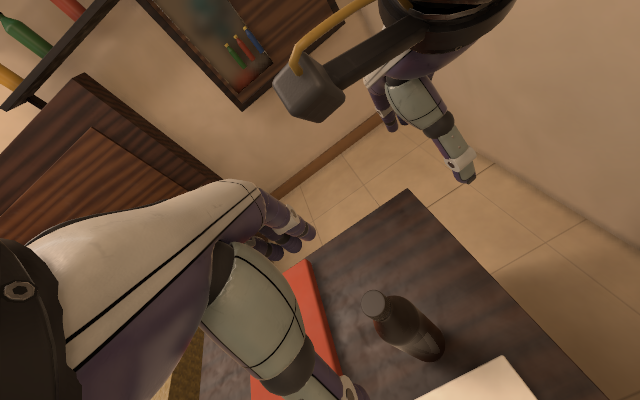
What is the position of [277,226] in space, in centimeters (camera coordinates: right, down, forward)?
(-2.7, 1.7, 15.7)

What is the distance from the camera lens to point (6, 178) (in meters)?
1.234

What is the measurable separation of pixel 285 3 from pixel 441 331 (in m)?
1.454

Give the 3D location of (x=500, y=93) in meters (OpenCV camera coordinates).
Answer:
(0.615, -0.363, 0.849)

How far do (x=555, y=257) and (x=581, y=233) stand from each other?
0.395 feet

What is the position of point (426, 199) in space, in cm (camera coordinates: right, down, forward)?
(54.0, -0.3, 126.2)

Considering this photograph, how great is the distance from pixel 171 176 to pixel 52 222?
0.703 m

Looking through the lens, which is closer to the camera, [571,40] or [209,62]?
[571,40]

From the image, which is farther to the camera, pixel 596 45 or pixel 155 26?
pixel 155 26

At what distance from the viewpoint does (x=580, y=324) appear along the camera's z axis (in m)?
0.738

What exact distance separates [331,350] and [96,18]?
149.5 centimetres

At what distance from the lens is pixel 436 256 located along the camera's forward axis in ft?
1.587

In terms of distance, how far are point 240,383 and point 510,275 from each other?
0.939 metres

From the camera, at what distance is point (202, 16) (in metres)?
1.141

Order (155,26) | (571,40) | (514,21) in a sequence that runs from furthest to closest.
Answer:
(155,26)
(514,21)
(571,40)

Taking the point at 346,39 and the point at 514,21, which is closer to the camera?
the point at 514,21

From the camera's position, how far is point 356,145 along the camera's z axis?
1.843m

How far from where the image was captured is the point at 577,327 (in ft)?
2.422

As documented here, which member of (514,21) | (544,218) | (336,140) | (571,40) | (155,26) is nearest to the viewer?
(571,40)

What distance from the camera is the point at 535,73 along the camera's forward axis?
683mm

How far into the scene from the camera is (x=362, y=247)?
58.9 centimetres

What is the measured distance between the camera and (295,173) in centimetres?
191.2

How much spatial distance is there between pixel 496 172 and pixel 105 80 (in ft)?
6.445
